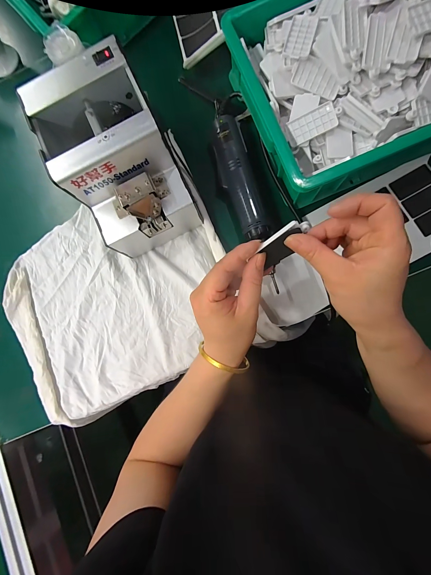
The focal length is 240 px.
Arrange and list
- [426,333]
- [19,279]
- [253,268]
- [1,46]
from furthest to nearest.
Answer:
[426,333]
[1,46]
[19,279]
[253,268]

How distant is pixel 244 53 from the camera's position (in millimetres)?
314

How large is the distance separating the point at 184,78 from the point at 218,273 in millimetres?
375

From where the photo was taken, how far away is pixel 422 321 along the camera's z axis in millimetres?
1017

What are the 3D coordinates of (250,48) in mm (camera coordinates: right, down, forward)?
(51, -345, 351)

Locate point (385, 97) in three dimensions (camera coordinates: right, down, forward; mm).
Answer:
(203, -227, 291)

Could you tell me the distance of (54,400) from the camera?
1.205ft

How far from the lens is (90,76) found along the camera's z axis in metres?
0.264

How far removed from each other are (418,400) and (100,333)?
1.354ft

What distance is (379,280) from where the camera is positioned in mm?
203

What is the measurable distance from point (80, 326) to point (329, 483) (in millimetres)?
363

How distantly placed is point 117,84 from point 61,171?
122 mm

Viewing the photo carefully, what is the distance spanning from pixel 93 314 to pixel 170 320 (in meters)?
0.122

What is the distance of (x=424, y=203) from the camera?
0.338m

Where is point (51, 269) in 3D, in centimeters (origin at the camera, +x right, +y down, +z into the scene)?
(-26.1, -2.9, 38.8)

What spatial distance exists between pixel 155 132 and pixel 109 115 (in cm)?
10.0

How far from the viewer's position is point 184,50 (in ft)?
1.244

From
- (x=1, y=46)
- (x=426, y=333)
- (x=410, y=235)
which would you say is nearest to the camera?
(x=410, y=235)

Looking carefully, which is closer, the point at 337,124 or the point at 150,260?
the point at 337,124

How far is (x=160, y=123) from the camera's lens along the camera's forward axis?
0.390m

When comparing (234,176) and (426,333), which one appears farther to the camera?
(426,333)

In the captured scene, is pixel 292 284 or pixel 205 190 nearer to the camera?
pixel 292 284

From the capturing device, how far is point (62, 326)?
37.4 centimetres
